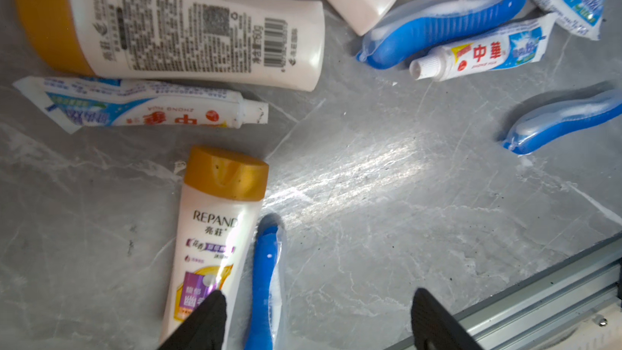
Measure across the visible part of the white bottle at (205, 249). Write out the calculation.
Real span: about 3.7 cm
Opposite edges: (175, 242), (245, 258)
Apparent span = sqrt((245 - 175)^2 + (258 - 242)^2) = 72 px
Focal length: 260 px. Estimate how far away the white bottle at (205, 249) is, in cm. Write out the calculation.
Depth = focal length * real span / apparent span = 260 * 3.7 / 72 = 13.4 cm
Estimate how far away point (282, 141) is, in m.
0.154
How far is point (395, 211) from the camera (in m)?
0.186
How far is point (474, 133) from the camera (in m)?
0.185
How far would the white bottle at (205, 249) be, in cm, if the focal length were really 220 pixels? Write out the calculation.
Depth = focal length * real span / apparent span = 220 * 3.7 / 72 = 11.3 cm
